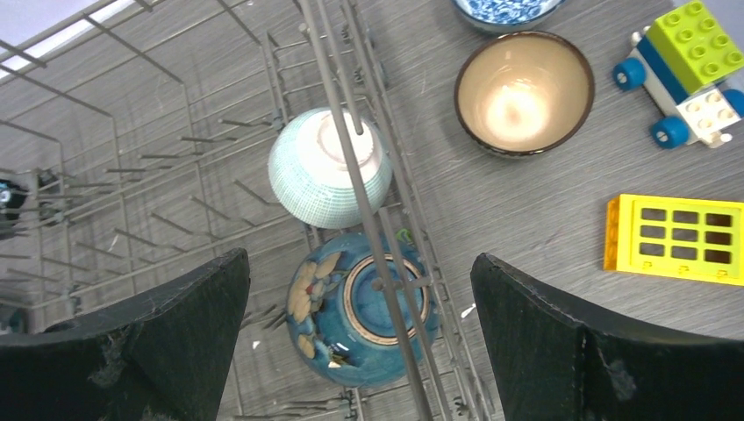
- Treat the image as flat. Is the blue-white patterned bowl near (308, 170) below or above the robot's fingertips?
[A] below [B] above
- B
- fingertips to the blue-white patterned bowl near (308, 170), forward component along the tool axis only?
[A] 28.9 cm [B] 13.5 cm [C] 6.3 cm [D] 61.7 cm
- B
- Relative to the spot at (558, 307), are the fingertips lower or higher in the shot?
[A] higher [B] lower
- A
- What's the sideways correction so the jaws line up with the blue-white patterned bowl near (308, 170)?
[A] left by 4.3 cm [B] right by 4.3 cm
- A
